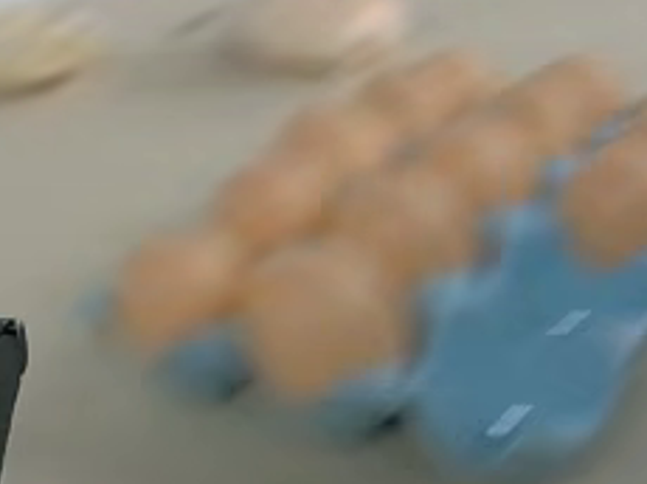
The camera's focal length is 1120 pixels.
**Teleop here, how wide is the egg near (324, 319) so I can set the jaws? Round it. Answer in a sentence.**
A gripper closing on the egg near (324, 319) needs an opening of about 4 cm.

